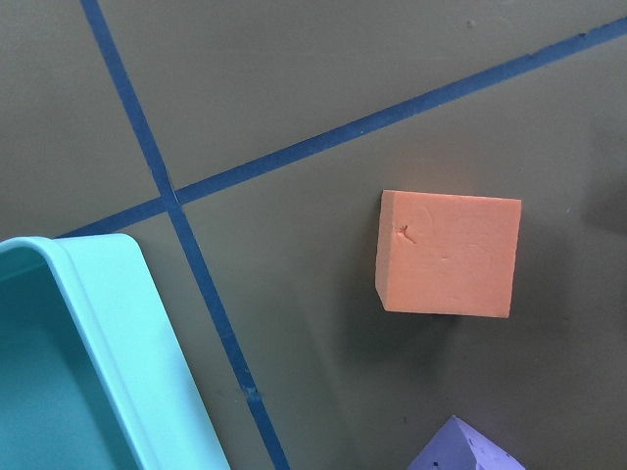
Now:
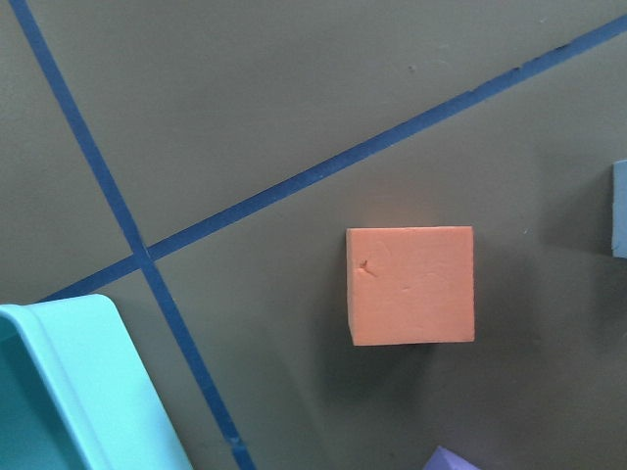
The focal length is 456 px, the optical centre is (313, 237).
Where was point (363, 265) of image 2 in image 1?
[403, 230]
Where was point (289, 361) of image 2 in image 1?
[311, 319]
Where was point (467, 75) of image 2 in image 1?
[529, 37]
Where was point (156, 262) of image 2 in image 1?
[183, 207]
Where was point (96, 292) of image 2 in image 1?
[121, 231]
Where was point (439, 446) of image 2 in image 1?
[453, 416]
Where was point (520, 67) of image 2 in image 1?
[587, 33]
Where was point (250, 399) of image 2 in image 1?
[268, 352]
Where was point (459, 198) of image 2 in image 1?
[504, 168]
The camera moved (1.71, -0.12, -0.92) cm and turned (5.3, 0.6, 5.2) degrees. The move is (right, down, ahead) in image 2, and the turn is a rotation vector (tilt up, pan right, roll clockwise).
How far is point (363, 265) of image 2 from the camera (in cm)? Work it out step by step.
Same point in image 1: (403, 230)
Lens distortion: small
Without the rotation = (403, 230) rotated by (-5.3, -0.6, -5.2) degrees = (399, 264)
Shift in x = 399 - 363 = 36 px
Pixels from centre = 399 - 313 = 86 px
Depth = (focal length * move right - pixels from centre * move ahead) / shift = (456 * 1.71 - 86 * (-0.92)) / 36 = (779.76 - (-79.12)) / 36 = 858.88 / 36 = 23.9 cm
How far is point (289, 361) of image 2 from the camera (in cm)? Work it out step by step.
Same point in image 1: (311, 319)
Lens distortion: small
Without the rotation = (311, 319) rotated by (-5.3, -0.6, -5.2) degrees = (316, 363)
Shift in x = 316 - 289 = 27 px
Pixels from centre = 316 - 313 = 3 px
Depth = (focal length * move right - pixels from centre * move ahead) / shift = (456 * 1.71 - 3 * (-0.92)) / 27 = (779.76 - (-2.76)) / 27 = 782.52 / 27 = 29.0 cm
